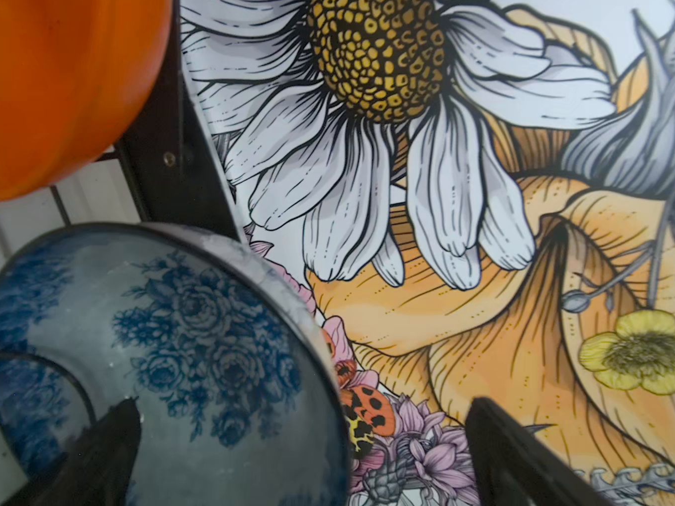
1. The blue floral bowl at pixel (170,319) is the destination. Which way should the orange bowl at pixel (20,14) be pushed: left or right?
right
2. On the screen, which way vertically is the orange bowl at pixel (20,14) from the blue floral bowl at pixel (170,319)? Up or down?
up
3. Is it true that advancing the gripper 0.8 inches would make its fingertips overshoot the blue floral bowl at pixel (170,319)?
No.
